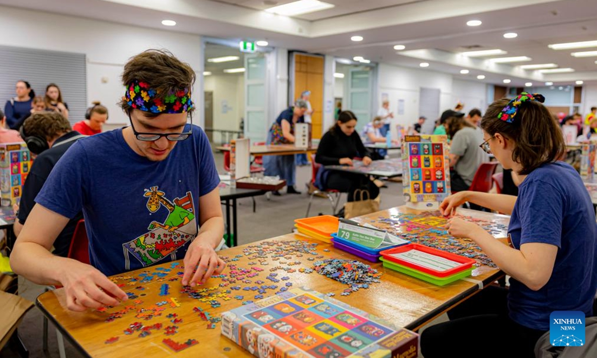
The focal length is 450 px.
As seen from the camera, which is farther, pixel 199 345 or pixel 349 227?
pixel 349 227

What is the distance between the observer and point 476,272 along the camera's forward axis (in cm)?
174

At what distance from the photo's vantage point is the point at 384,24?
8.42 meters

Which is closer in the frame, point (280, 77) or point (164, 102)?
point (164, 102)

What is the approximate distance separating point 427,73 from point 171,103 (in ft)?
52.7

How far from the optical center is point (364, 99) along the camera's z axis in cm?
1469

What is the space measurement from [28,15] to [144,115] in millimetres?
7543

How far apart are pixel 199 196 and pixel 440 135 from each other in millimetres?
1910

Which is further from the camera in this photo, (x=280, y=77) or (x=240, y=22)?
(x=280, y=77)

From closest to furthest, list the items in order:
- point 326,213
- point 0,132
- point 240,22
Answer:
point 0,132 → point 326,213 → point 240,22

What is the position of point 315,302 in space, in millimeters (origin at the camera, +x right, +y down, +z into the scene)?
(50, 357, 1288)

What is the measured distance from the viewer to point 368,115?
14.4 meters

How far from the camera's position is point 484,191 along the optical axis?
509 cm

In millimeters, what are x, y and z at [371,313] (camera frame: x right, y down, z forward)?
(222, 408, 1358)

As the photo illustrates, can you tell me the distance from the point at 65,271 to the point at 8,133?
14.4ft

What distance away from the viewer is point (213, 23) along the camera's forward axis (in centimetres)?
826

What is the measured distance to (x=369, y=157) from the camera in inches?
256

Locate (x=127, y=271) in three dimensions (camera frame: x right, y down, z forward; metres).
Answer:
(-0.64, 0.35, 1.68)

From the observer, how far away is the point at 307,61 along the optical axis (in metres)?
11.9

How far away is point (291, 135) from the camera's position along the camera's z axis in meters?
8.03

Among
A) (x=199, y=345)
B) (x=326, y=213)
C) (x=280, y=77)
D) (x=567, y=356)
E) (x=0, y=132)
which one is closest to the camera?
(x=199, y=345)

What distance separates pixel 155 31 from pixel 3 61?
9.14ft

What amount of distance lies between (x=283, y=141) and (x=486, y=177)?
154 inches
